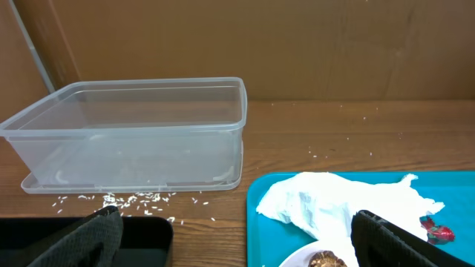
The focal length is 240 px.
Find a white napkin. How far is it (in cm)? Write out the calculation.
Location: (315, 200)
Edge pixels: (259, 205), (441, 208)
Apparent size = √((441 - 259)² + (208 - 205)²) = 182 px
Real size ≈ 20.3 cm
Depth = focal length × real size / apparent size = 240 × 20.3 / 182 = 26.8 cm
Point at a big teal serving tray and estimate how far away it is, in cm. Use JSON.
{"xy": [276, 238], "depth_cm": 26.8}
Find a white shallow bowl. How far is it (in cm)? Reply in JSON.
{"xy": [340, 245], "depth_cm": 24.1}
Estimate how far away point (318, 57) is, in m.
0.553
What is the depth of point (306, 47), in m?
0.542
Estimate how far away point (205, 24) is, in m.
0.532
